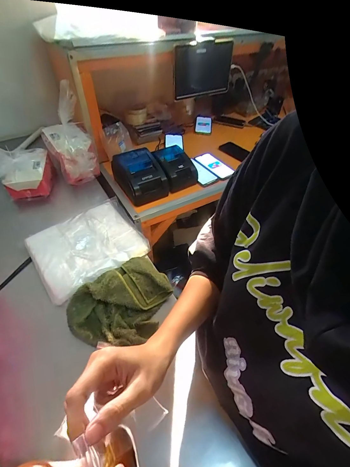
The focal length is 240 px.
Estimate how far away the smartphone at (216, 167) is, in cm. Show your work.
Opposite edges: (200, 155), (229, 176)
True span across the view ≈ 14.0 cm
Apparent span = sqrt((229 - 200)^2 + (176 - 155)^2) = 36 px
Distance = focal length * true span / apparent span = 240 * 14.0 / 36 = 93.3 cm
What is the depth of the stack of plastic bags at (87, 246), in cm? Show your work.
Opposite edges: (42, 283), (142, 234)
True span across the view ≈ 28.9 cm
Apparent span = sqrt((142 - 42)^2 + (283 - 234)^2) = 111 px
Distance = focal length * true span / apparent span = 240 * 28.9 / 111 = 62.5 cm
